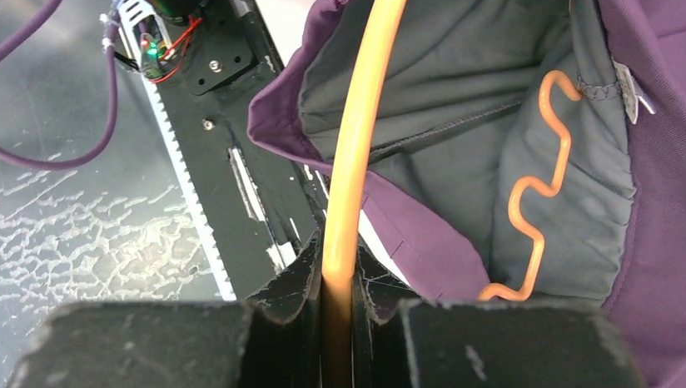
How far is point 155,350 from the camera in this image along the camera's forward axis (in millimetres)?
32

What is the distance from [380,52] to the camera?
0.09 m

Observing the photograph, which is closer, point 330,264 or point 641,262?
point 330,264

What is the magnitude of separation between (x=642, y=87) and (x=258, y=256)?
0.28m

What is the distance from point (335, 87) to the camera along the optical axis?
0.697ft

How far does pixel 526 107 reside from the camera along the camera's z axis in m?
0.24

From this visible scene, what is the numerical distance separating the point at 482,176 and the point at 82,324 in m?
0.27

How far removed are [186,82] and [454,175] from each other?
25.8cm

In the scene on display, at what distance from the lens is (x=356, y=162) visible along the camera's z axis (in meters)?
0.10

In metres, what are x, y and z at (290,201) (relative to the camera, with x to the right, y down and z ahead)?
(-0.045, 0.006, 0.309)

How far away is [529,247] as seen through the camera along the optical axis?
0.24 m

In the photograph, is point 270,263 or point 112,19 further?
point 112,19

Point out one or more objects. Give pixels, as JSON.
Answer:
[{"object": "orange hanger", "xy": [355, 161]}]

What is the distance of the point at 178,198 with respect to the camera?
33.4cm

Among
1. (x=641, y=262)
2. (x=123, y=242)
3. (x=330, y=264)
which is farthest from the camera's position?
(x=123, y=242)

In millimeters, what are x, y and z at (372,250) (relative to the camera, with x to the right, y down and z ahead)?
(24, 45, 291)

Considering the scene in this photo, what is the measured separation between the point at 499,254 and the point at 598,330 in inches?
9.15

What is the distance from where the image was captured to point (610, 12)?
7.12 inches
